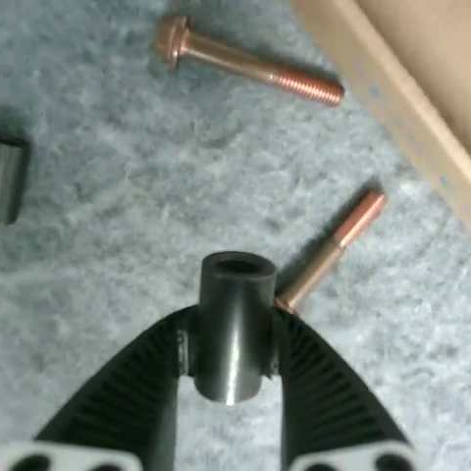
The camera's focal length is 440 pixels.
The picture puts the black sleeve at [237, 295] at a depth of one hundred seven millimetres.
The longest side of the black sleeve at [237, 295] is approximately forty millimetres.
The segment joining the loose sleeve at [0, 177] and the bolt at [336, 244] has a length of one hundred forty millimetres.
